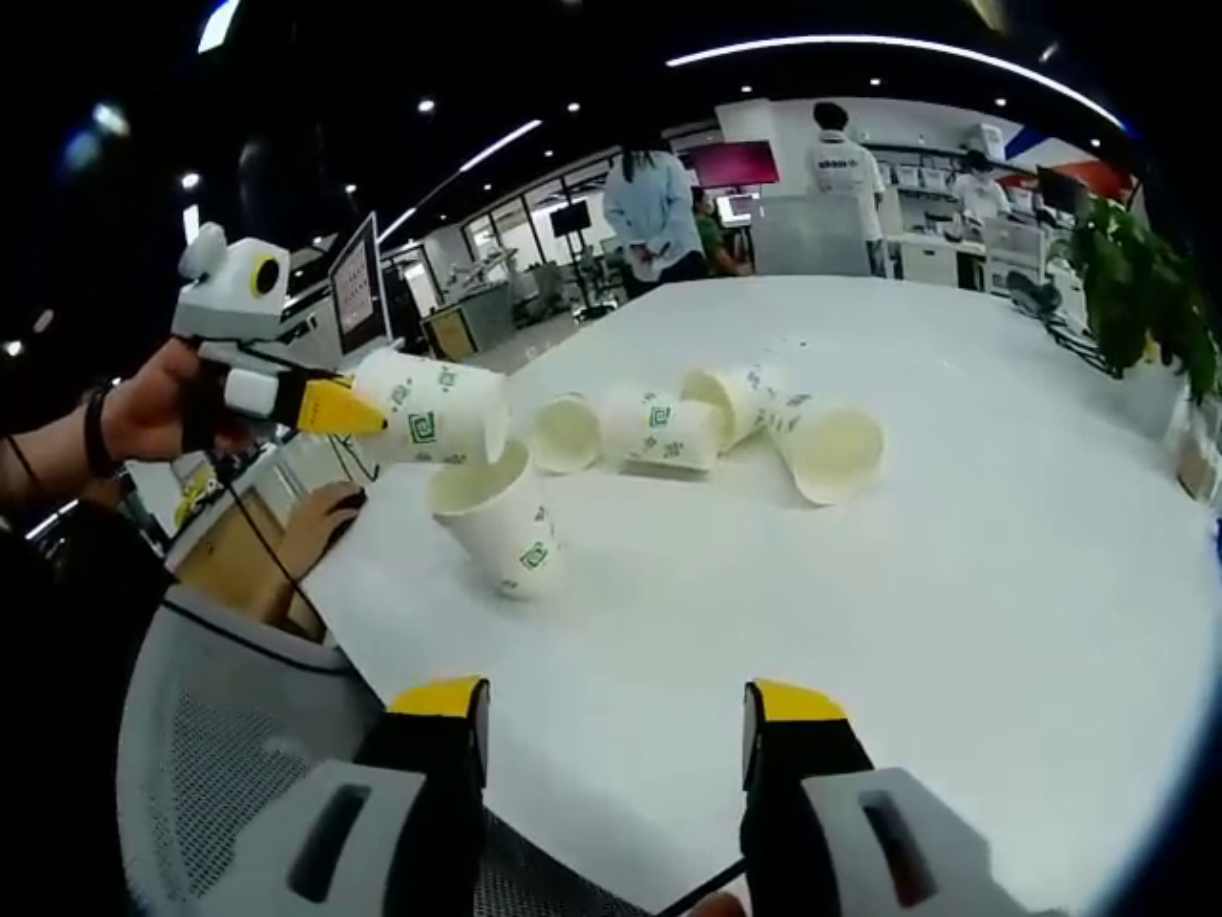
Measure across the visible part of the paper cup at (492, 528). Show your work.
Real span: about 5.7 cm
Opposite edges: (458, 540), (547, 511)
Span in pixels = sqrt((547 - 458)^2 + (540 - 511)^2) = 94 px
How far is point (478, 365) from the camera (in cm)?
401.3
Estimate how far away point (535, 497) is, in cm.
23.5
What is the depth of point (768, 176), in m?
1.972
